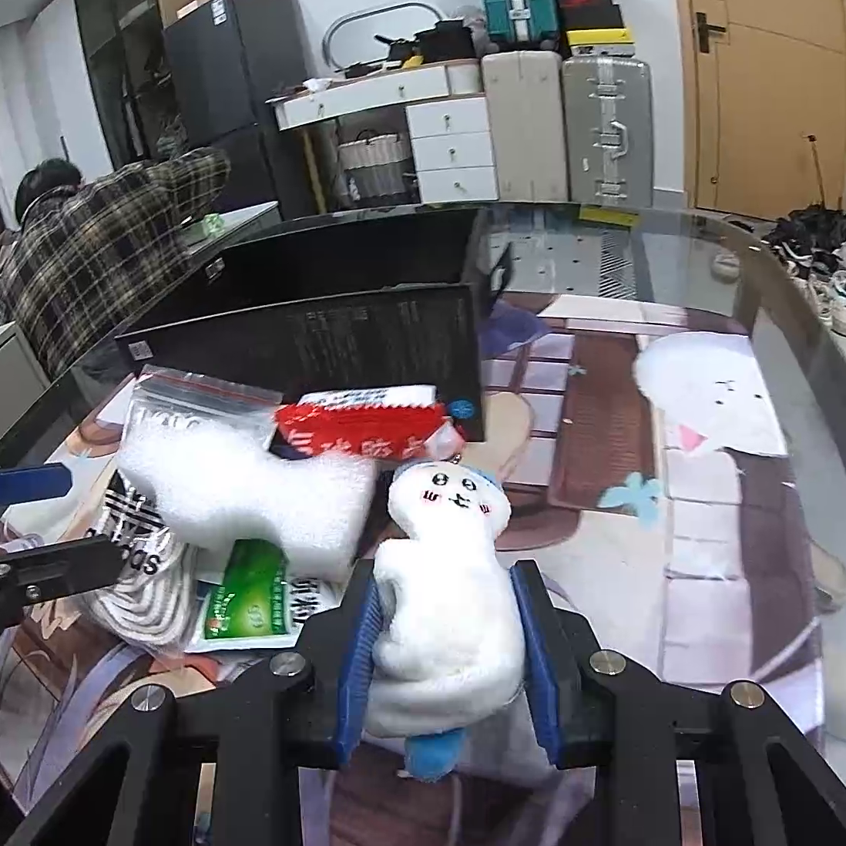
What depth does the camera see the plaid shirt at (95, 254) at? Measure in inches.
about 24.5 inches
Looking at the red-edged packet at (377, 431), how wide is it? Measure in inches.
about 0.6 inches
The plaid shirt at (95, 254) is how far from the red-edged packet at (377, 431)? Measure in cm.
about 85.8 centimeters
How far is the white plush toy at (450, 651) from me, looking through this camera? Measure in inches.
about 3.4 inches
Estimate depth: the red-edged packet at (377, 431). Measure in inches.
about 5.8 inches
